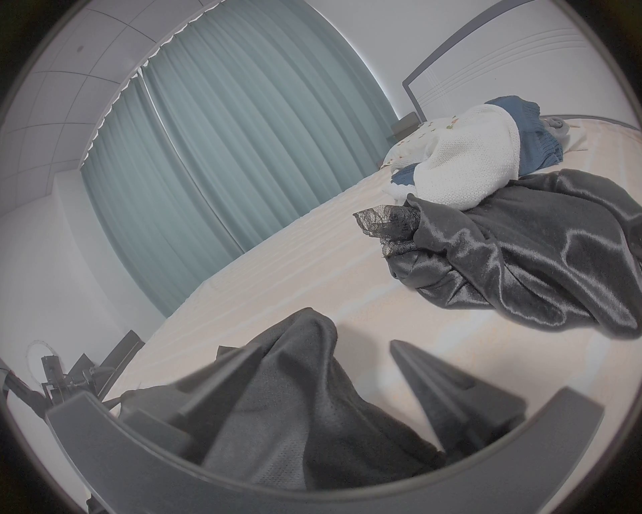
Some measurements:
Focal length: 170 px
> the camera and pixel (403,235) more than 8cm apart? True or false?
True
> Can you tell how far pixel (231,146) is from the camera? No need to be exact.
It's about 114cm away.
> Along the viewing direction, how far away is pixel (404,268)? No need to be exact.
13cm or so.
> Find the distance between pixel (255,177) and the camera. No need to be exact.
Pixel (255,177) sits about 125cm away.
